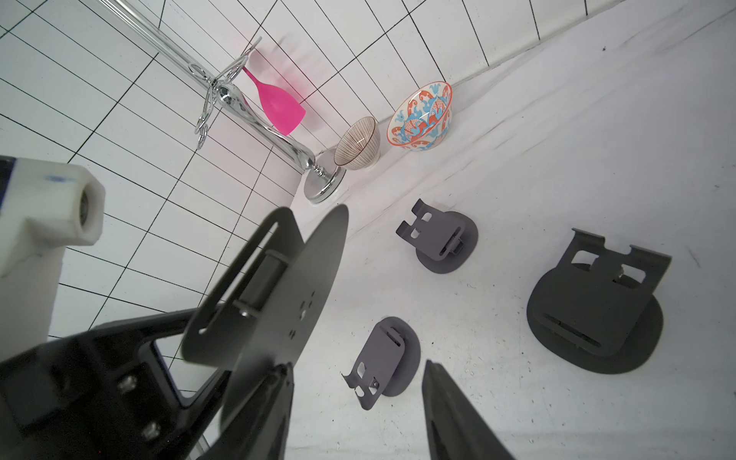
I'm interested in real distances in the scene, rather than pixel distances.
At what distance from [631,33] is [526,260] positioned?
281mm

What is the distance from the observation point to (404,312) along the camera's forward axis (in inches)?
13.41

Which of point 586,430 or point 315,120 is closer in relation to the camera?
point 586,430

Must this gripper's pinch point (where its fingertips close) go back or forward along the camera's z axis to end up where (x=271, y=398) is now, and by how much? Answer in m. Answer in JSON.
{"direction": "back", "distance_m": 0.021}

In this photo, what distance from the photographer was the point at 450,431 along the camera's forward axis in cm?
6.9

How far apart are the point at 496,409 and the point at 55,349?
0.291 metres

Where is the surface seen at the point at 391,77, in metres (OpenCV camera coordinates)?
(0.073, -0.301, 0.544)

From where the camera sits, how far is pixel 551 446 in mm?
199

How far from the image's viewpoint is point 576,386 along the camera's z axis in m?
0.204

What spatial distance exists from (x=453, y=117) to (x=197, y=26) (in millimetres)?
614

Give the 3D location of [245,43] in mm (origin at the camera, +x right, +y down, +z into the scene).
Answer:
(-258, -401, 593)

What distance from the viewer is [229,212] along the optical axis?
0.720 metres

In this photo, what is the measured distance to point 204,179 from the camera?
68.6cm

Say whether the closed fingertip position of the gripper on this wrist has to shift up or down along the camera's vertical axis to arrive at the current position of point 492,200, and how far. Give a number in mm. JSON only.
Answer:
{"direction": "up", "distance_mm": 86}

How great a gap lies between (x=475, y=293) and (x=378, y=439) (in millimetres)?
187

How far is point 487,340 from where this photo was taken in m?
0.261

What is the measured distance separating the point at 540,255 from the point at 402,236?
16.7 centimetres

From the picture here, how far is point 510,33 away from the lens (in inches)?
16.32

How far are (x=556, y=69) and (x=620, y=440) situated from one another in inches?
15.19

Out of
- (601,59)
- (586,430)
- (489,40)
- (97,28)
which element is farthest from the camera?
(97,28)

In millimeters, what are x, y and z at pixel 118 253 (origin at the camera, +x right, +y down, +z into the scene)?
(-511, 47, 551)

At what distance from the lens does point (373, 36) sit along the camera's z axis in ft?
1.603

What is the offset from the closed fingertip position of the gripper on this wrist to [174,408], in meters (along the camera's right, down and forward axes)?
(-0.080, 0.022, 0.017)

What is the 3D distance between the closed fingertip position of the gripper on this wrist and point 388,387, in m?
0.249

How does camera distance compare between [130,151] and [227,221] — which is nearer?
[130,151]

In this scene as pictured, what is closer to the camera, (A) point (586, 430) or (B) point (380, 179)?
(A) point (586, 430)

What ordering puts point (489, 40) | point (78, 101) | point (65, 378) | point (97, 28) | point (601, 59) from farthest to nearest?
point (97, 28) → point (78, 101) → point (489, 40) → point (601, 59) → point (65, 378)
